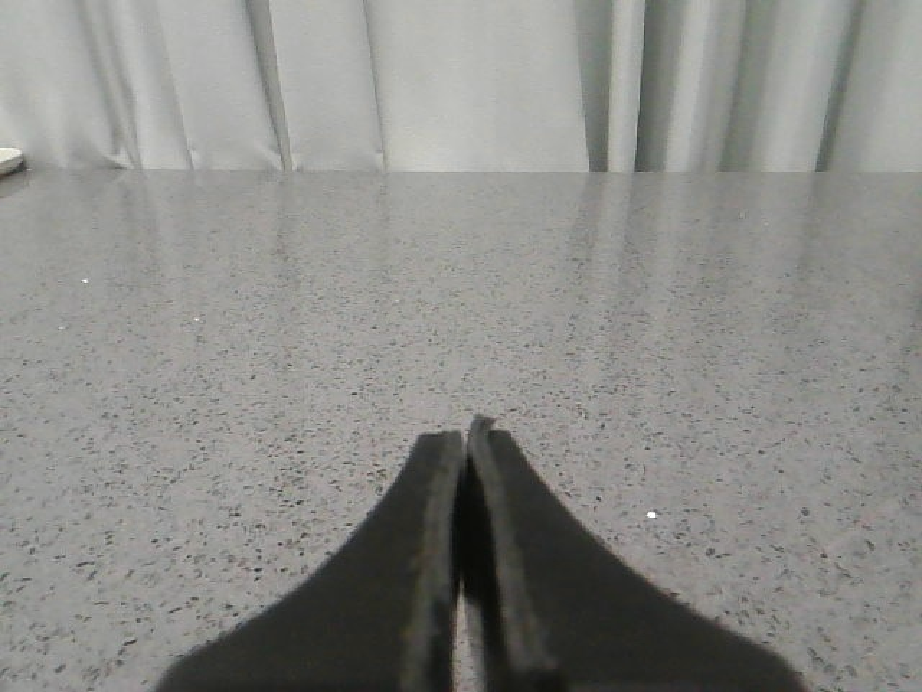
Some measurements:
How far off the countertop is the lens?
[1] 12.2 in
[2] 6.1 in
[2]
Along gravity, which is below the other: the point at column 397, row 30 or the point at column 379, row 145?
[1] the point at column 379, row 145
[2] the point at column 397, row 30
[1]
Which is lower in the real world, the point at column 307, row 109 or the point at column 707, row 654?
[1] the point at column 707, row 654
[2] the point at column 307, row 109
[2]
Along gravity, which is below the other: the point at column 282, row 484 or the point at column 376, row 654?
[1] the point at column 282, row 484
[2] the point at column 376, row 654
[1]
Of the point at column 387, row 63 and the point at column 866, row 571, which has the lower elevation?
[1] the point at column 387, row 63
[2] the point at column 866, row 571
[2]
